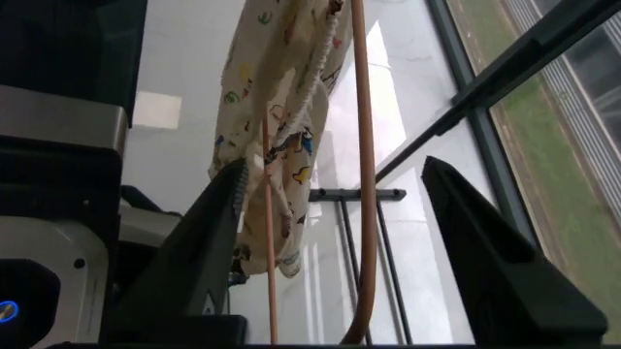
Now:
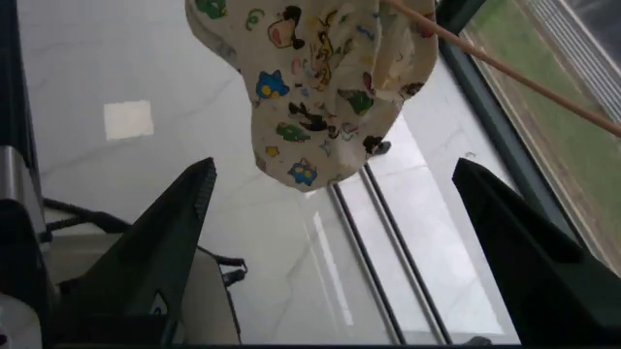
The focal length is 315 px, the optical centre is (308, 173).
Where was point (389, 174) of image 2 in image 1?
[399, 221]
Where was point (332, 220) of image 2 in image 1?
[334, 251]
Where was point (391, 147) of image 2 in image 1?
[405, 196]
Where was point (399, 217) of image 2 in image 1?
[397, 265]
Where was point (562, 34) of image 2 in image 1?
[583, 132]
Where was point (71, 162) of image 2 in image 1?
hidden
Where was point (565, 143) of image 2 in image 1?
[569, 234]
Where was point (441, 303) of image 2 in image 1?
out of view
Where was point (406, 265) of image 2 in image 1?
[395, 313]
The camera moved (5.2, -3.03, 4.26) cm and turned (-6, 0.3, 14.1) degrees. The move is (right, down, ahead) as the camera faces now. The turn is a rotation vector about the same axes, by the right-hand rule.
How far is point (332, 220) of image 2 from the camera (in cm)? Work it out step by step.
Same point in image 1: (334, 251)
Lens distortion: small
Corrected for the turn = (334, 251) rotated by (6, -0.3, -14.1) degrees = (346, 209)
Parallax in x = 346 - 332 = 14 px
Pixels from centre = 346 - 308 = 38 px
Depth = (focal length · move right - pixels from centre · move ahead) / parallax = (315 · 5.2 - 38 · 4.26) / 14 = (1638 - 161.88) / 14 = 1476.12 / 14 = 105.4 cm
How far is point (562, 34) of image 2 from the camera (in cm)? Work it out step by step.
Same point in image 1: (583, 132)
Lens distortion: small
Corrected for the turn = (583, 132) rotated by (6, -0.3, -14.1) degrees = (566, 30)
Parallax in x = 566 - 562 = 4 px, too small to triangulate
Depth by eye ≈ 108.2 cm
